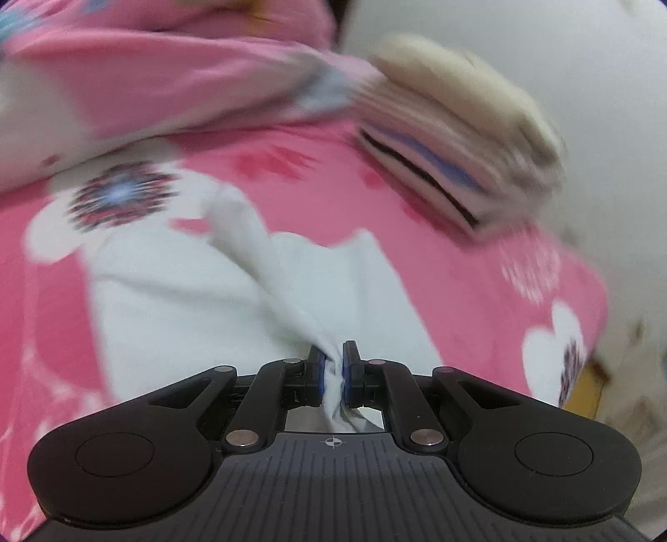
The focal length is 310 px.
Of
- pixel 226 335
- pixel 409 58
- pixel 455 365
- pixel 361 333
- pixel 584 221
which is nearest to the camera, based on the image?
pixel 226 335

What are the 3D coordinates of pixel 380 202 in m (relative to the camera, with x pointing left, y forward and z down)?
(-0.060, 0.399, -0.095)

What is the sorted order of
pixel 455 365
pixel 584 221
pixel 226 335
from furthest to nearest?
pixel 584 221 > pixel 455 365 > pixel 226 335

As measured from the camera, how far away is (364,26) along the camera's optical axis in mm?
1322

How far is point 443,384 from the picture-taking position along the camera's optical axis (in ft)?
0.276

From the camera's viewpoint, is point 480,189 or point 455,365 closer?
point 455,365

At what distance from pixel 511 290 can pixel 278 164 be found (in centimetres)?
34.0

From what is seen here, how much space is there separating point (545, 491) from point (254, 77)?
0.451m

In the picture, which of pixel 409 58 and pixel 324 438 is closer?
pixel 324 438

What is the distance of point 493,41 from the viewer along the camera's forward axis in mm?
897

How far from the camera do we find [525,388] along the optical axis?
0.249 meters

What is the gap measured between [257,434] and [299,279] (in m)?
0.177

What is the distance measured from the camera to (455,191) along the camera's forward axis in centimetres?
36.4

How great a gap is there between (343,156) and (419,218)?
0.522ft

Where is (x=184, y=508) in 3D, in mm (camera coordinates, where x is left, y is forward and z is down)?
(26, 39, 41)

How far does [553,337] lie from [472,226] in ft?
0.577

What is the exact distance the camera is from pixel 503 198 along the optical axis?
13.39 inches

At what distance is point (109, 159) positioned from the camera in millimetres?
309

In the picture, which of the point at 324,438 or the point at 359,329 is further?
the point at 359,329

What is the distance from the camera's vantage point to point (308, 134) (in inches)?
18.68

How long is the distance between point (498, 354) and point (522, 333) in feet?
0.188

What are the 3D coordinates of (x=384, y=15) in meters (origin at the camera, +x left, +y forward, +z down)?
(-0.266, 1.206, -1.366)

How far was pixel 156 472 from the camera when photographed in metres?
0.046
